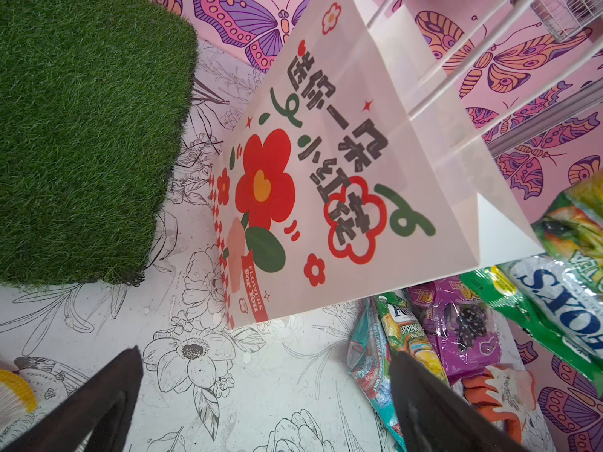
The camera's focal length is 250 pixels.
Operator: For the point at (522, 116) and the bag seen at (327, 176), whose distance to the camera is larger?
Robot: the point at (522, 116)
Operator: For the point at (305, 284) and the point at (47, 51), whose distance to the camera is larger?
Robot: the point at (47, 51)
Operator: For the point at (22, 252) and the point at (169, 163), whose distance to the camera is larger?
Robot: the point at (169, 163)
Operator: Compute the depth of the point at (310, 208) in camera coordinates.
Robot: roughly 194 millimeters
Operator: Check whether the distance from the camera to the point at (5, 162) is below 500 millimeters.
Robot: yes
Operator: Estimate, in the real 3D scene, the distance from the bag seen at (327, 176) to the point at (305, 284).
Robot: roughly 77 millimeters
